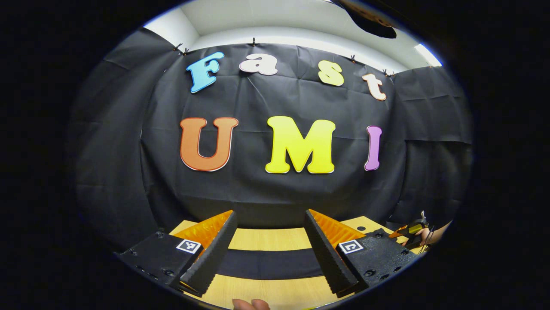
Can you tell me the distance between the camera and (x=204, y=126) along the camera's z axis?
0.621 meters

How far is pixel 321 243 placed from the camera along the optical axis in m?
0.081

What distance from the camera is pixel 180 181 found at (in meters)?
0.583

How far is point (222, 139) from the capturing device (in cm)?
62.9

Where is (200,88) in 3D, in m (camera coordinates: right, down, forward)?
(-0.433, -0.456, 0.625)

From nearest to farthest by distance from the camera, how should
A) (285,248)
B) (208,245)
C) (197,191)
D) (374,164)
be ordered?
1. (208,245)
2. (285,248)
3. (197,191)
4. (374,164)

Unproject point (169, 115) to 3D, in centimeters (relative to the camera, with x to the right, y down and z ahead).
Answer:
(-59.7, -27.4, 58.7)

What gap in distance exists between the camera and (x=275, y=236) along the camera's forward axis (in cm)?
55.1

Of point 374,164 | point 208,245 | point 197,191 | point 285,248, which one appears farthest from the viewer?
point 374,164

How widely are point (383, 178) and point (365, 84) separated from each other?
78.8cm

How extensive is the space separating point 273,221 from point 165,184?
0.635m

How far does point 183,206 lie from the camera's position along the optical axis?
585mm

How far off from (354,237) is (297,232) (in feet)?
2.023

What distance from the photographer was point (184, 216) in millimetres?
599

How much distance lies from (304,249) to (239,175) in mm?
477

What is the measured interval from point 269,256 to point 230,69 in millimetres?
1111

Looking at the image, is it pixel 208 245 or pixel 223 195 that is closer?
pixel 208 245

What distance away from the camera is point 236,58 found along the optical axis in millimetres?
668

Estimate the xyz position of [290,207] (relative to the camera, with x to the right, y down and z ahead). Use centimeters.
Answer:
(8.4, 28.5, 64.6)

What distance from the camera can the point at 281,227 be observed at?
63.8 cm

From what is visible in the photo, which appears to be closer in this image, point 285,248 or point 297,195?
point 285,248

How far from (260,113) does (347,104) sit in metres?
0.552

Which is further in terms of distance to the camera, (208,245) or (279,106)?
(279,106)
